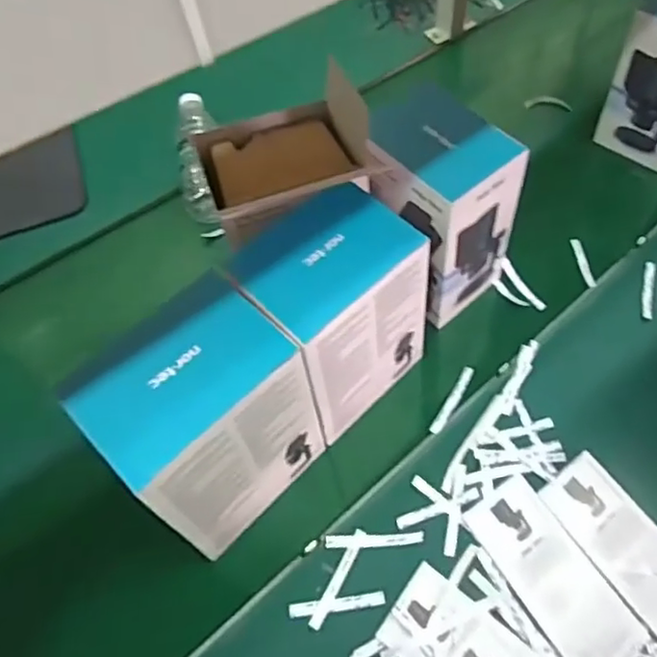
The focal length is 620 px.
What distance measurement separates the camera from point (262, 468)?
60.7 cm

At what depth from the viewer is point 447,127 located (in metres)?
1.104

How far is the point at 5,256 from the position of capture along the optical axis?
865mm

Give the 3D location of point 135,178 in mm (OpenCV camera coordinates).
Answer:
(-275, -222, 922)

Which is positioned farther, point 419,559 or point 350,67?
point 350,67

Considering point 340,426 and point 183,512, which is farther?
point 340,426

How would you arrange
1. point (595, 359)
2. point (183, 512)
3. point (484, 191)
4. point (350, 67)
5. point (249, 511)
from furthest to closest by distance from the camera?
point (350, 67), point (595, 359), point (249, 511), point (484, 191), point (183, 512)

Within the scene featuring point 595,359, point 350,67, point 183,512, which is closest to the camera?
point 183,512

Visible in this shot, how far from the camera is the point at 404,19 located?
1.081 m

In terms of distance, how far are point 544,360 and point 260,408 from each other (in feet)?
1.281

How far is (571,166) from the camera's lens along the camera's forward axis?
3.231 feet

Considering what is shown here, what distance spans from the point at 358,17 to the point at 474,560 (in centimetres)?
93.2

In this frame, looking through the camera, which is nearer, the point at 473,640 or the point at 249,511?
the point at 473,640

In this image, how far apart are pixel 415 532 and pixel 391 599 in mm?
61

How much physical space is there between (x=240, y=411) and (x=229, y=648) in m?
0.260

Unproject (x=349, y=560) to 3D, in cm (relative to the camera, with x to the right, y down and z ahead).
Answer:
(2.5, 21.9, 64.0)

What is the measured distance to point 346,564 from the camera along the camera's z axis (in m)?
0.639

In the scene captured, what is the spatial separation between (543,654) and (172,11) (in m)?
0.609

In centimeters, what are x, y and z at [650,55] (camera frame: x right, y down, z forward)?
(42.1, -35.6, 71.8)

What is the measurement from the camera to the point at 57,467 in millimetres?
711

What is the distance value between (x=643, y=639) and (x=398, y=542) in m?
0.238

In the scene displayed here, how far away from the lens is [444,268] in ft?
2.149

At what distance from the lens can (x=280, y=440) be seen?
596 mm
